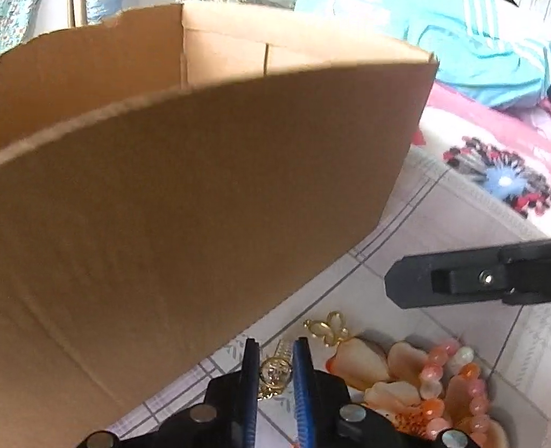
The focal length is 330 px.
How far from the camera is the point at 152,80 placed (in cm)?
24.8

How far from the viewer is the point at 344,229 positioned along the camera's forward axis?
15.7 centimetres

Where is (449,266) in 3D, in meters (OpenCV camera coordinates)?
(0.062, 0.013, 0.106)

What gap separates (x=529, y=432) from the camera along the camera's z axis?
108 millimetres

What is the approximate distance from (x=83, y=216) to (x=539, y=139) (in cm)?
60.8

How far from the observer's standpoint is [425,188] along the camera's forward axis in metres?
0.222

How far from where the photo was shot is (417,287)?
0.115 meters

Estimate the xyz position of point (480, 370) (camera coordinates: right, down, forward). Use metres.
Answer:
(0.108, 0.072, 0.135)

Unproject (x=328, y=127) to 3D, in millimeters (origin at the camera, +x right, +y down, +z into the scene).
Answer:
(17, -32, 104)

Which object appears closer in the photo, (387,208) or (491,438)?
(491,438)

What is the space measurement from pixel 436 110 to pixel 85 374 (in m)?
0.366

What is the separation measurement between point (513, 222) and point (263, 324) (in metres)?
0.197

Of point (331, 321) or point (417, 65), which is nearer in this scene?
point (417, 65)

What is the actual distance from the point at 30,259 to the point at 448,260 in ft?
0.396

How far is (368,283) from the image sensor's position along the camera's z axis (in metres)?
0.170

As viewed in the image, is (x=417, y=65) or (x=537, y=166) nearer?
(x=417, y=65)

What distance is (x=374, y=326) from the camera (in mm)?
151

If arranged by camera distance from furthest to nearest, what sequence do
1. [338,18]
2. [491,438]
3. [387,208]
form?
[338,18] → [387,208] → [491,438]

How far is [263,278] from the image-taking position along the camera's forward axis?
12.3 cm

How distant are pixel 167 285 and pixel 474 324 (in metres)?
0.162

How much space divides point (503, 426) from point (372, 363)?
82mm

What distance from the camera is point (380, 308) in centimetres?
15.9

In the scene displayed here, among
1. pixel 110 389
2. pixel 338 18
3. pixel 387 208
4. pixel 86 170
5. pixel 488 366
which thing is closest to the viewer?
pixel 86 170
